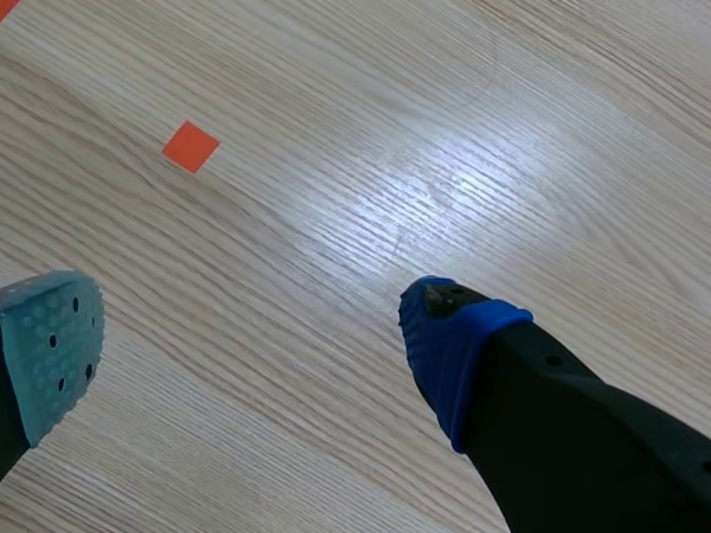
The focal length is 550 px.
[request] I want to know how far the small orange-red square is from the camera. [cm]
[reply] The small orange-red square sits about 25.9 centimeters away.
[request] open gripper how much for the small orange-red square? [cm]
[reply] Looks like 1.9 centimeters.
